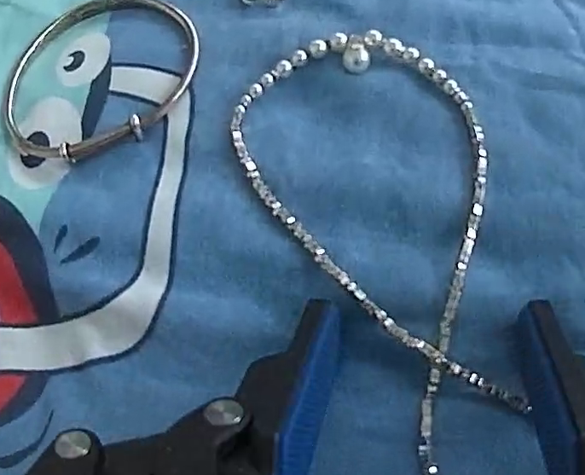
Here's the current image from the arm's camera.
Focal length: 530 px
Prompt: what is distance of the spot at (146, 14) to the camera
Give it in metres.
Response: 0.168

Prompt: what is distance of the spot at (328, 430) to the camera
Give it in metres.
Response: 0.113

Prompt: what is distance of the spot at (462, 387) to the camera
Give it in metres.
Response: 0.111

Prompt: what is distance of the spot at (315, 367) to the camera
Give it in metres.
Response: 0.100

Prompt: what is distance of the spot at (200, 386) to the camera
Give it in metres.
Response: 0.120

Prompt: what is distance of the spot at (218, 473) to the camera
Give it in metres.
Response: 0.073

